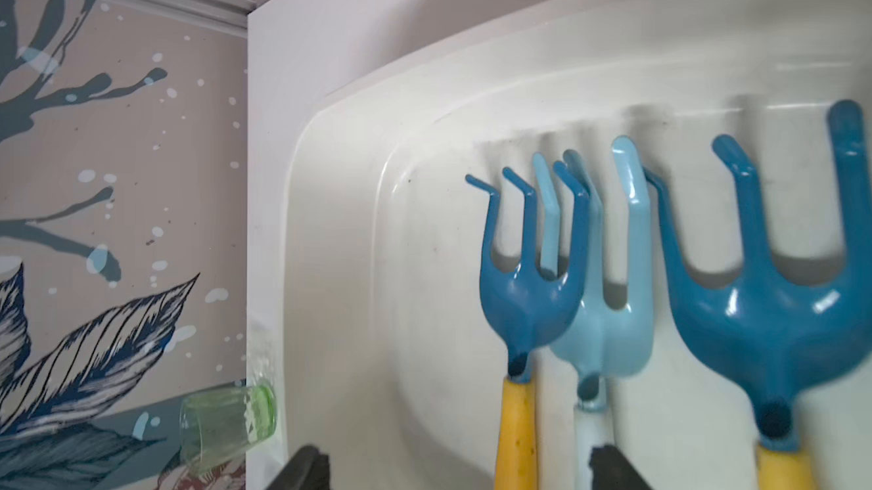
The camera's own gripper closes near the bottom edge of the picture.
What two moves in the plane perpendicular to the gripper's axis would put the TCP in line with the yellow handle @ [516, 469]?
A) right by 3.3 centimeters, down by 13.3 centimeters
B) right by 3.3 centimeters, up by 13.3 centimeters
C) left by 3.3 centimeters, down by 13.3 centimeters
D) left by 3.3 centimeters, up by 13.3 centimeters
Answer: A
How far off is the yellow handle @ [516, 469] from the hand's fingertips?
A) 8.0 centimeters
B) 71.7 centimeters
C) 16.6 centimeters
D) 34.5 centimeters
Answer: C
